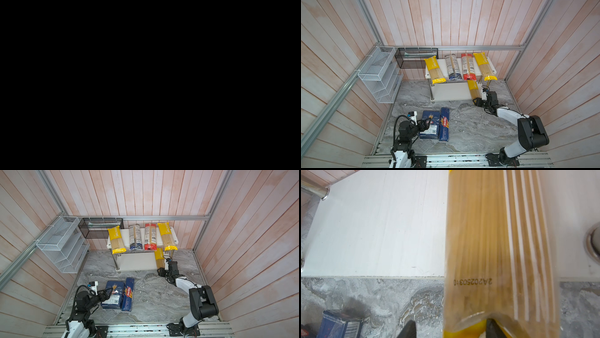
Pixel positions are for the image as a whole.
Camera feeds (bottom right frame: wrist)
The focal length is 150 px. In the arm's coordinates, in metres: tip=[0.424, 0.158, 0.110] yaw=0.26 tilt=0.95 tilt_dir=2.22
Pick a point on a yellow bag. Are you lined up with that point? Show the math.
Yellow bag: pixel (496, 229)
Spot straight below the gripper: (451, 327)
Gap right in the picture ≈ 0.037 m
Gap up in the picture ≈ 0.056 m
Picture right, in the arm's axes = (cos(yaw), sin(yaw)) = (cos(0.26), sin(0.26)) = (0.966, 0.257)
Picture up, in the arm's axes = (-sin(yaw), cos(yaw)) = (-0.257, 0.966)
Move = gap right × picture right + gap up × picture up = 0.037 × (0.966, 0.257) + 0.056 × (-0.257, 0.966) = (0.021, 0.064) m
Goal = tip + move = (0.424, 0.158) + (0.021, 0.064) = (0.445, 0.222) m
Distance to move = √(0.021² + 0.064²) = 0.067 m
Lined up (within 0.02 m)? 0.067 ≥ 0.02, so no
